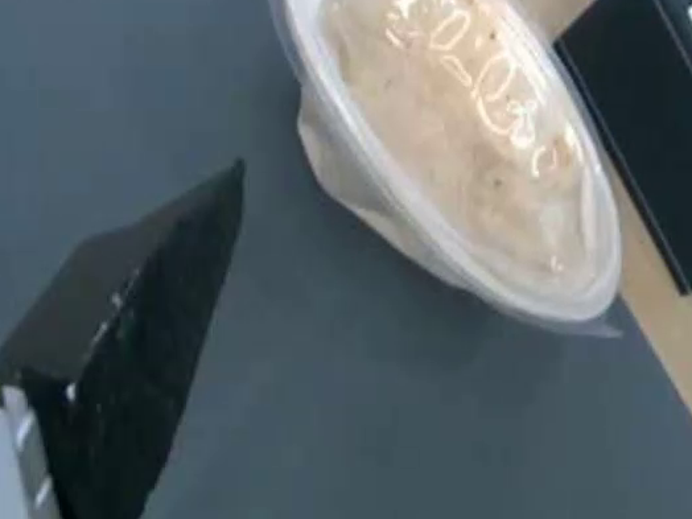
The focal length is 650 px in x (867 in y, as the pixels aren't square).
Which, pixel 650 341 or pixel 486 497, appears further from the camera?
pixel 650 341

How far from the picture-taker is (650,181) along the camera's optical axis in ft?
1.634

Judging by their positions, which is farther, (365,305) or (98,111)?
(365,305)

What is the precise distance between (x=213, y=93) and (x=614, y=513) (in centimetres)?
28.4

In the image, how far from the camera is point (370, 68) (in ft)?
1.026

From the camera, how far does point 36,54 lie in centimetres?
26.3

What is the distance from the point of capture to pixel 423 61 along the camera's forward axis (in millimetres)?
335

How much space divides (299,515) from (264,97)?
148 millimetres

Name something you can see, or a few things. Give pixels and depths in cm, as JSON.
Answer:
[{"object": "bowl", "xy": [440, 112], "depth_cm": 33.9}]

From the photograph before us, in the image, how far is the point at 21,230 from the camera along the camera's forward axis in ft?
0.792

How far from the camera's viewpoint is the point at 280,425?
27.0 centimetres

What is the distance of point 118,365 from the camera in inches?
3.63

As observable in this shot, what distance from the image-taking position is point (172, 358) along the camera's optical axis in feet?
0.352

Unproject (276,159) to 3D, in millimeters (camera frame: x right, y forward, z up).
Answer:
(-32, 312, 36)

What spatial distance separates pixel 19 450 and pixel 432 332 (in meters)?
0.268

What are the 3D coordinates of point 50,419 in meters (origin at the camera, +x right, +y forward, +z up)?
(-0.034, 0.083, -0.014)

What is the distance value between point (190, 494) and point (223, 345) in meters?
0.045

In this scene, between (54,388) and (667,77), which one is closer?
(54,388)
